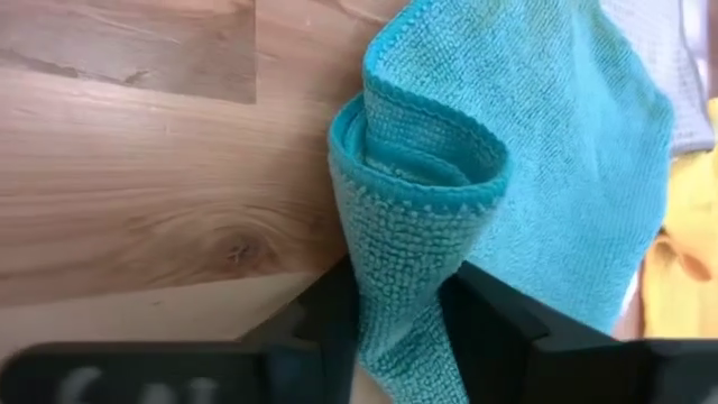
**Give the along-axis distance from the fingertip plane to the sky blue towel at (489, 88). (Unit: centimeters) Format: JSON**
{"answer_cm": 4.1}

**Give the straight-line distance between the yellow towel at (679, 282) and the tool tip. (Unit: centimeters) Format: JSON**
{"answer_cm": 28.8}

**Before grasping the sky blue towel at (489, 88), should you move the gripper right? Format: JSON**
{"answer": true}

